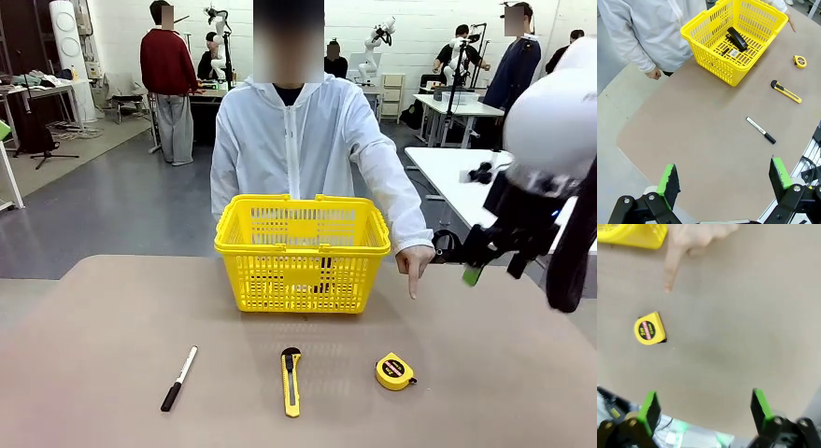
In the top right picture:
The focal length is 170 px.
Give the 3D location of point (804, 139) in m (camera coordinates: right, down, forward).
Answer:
(0.364, 0.104, 0.570)

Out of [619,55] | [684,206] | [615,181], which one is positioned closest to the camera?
[684,206]

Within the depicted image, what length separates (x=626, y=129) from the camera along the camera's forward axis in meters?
0.594

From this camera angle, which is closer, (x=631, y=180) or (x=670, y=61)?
(x=670, y=61)

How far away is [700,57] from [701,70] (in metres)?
0.083

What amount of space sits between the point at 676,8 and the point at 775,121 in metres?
0.575

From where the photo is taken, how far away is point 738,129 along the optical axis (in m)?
0.588

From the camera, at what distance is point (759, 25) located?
638mm

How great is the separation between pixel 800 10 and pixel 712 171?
287.1 centimetres

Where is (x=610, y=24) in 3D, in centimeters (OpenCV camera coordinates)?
(-37.2, -33.3, 50.2)

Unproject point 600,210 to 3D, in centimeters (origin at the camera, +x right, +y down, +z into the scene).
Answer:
(-107.7, 96.4, 121.7)

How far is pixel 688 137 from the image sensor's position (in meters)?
0.580

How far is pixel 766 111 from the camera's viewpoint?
0.607m

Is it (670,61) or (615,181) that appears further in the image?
(615,181)

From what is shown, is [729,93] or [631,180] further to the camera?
[631,180]

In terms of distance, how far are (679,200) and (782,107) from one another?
509 mm

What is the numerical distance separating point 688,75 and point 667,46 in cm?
18.4

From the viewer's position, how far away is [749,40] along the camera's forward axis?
2.333ft

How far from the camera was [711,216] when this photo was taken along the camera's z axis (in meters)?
0.491

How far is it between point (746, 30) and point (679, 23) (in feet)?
1.007

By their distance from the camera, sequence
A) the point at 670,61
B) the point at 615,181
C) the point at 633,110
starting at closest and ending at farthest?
the point at 670,61, the point at 615,181, the point at 633,110

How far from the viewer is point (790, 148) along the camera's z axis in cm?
56.0

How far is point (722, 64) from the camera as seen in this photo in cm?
51.7
